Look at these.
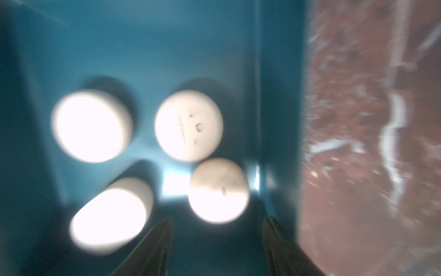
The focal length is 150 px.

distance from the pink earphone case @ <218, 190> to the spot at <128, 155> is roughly 82 mm
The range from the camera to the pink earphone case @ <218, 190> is 119 mm.
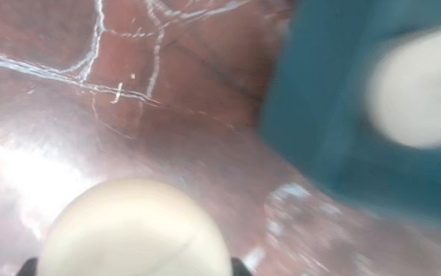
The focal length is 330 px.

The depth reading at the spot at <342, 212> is 189 mm.
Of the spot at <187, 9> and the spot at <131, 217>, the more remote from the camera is the spot at <187, 9>.
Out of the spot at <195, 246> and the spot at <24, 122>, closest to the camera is the spot at <195, 246>.
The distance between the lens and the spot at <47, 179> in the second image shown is 149 mm.
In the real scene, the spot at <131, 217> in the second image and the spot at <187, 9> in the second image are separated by 101 mm, point to point.
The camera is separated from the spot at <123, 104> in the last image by 150 mm.
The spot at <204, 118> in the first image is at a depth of 107 mm.
